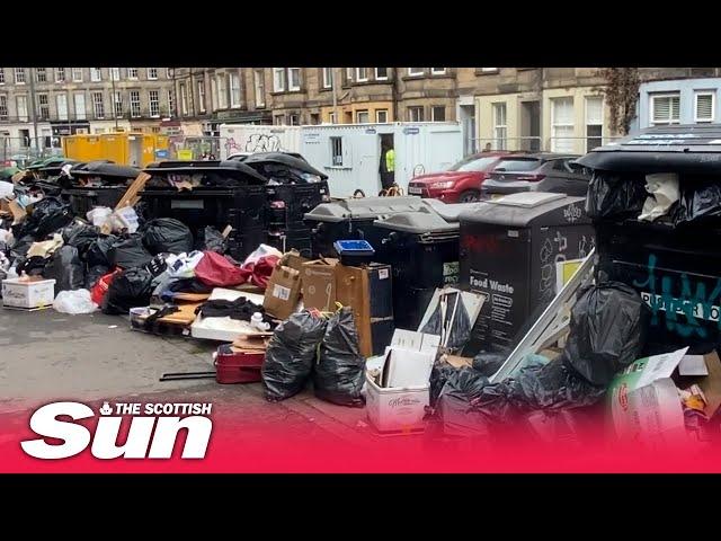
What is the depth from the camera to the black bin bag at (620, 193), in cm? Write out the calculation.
Opposite edges: (586, 196), (646, 196)
Real size across the view: about 33.7 cm
Apparent size = 646 - 586 = 60 px
Focal length: about 850 px
Depth = focal length * real size / apparent size = 850 * 33.7 / 60 = 477.4 cm
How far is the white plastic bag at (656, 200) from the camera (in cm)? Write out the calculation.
Opposite edges: (652, 173), (652, 221)
Real size across the view: about 25.0 cm
Apparent size = 221 - 173 = 48 px
Depth = focal length * real size / apparent size = 850 * 25.0 / 48 = 442.7 cm
